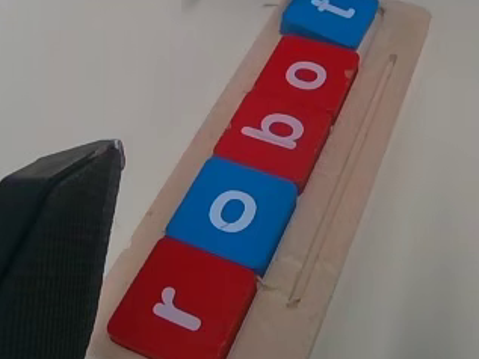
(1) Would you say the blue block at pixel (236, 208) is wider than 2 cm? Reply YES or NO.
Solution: YES
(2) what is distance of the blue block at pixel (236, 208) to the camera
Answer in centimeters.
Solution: 17
